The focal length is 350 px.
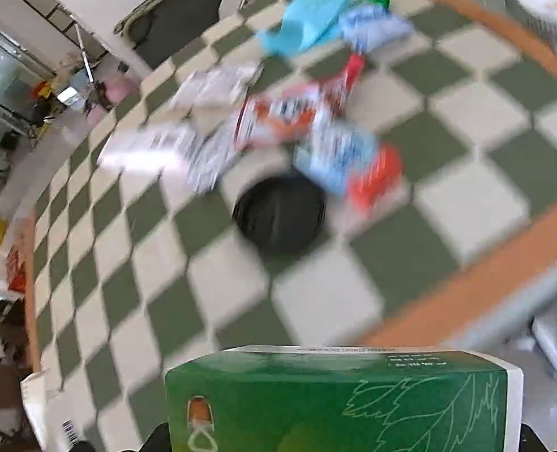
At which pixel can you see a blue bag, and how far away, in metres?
(309, 21), 0.422 metres

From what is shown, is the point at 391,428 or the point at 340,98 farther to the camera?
the point at 340,98

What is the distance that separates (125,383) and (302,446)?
363mm

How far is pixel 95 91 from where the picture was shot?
4.550 feet

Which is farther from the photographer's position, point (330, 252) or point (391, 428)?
point (330, 252)

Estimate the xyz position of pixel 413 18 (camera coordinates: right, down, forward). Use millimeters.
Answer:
(161, -291, 387)

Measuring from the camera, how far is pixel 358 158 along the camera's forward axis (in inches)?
11.23

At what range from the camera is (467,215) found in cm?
25.5

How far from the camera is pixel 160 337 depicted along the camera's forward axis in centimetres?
34.6

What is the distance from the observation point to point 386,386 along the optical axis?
0.211 feet

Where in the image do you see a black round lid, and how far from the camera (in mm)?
(281,213), 329 mm

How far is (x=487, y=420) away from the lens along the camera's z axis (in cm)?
5.7

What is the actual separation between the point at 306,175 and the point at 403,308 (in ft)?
0.512

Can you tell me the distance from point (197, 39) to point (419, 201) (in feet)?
1.857

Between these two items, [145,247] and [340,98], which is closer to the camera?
[340,98]

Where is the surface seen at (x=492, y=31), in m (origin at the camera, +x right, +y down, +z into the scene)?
(0.242, -0.261, 0.326)

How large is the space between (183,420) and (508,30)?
0.486 metres

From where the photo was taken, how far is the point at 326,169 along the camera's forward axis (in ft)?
0.972

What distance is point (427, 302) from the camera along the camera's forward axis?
0.792 ft
